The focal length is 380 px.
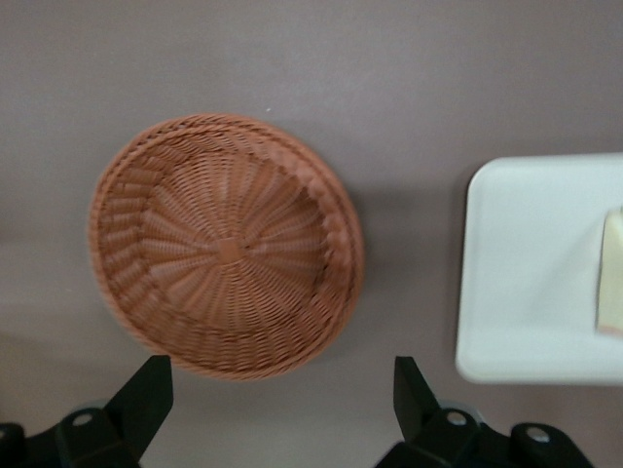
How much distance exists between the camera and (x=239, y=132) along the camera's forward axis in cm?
35.8

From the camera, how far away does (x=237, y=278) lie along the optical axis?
0.445m

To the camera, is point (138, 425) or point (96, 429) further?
point (138, 425)

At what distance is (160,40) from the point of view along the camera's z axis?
390 mm

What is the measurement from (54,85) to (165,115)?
0.418 ft

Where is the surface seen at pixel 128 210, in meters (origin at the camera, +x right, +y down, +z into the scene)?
(-0.204, -0.032, 0.415)

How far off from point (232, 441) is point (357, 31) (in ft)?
1.762

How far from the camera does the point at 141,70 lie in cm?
40.0

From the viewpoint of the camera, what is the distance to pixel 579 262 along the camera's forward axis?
420 millimetres

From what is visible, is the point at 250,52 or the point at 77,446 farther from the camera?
the point at 250,52

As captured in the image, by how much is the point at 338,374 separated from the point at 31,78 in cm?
49.3

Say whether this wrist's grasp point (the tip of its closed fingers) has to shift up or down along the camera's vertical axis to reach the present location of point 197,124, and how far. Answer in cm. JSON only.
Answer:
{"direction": "up", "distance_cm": 16.0}

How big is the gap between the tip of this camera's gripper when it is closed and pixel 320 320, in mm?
260

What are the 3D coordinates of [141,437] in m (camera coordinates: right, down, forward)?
(-0.056, 0.064, 0.122)

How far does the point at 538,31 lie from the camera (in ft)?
1.190

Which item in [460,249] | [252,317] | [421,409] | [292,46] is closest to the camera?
[421,409]

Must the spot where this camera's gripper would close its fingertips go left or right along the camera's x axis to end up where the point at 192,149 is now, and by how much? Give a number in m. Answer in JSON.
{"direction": "left", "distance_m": 0.116}

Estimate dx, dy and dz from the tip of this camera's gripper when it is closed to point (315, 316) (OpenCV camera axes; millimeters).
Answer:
(14, 34, 262)

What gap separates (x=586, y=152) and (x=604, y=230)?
0.293ft

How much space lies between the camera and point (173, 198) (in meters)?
0.425

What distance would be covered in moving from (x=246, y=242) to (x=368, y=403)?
0.265 meters

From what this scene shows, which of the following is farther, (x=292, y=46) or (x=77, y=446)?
(x=292, y=46)

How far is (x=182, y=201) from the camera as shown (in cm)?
42.5

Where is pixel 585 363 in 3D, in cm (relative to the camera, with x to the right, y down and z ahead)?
(32.7, 14.9, 45.2)

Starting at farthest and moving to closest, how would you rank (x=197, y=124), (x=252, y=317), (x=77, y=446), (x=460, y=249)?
(x=252, y=317), (x=460, y=249), (x=197, y=124), (x=77, y=446)

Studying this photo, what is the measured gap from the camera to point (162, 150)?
383 mm

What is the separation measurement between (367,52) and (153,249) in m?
0.321
